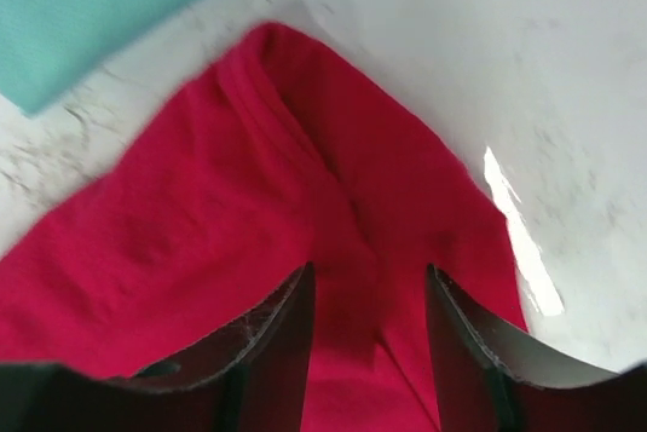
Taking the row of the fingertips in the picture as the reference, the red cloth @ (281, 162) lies above it.
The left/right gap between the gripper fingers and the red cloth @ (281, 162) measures 2.6 cm to the left.
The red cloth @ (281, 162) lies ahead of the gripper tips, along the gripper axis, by 2.3 cm.
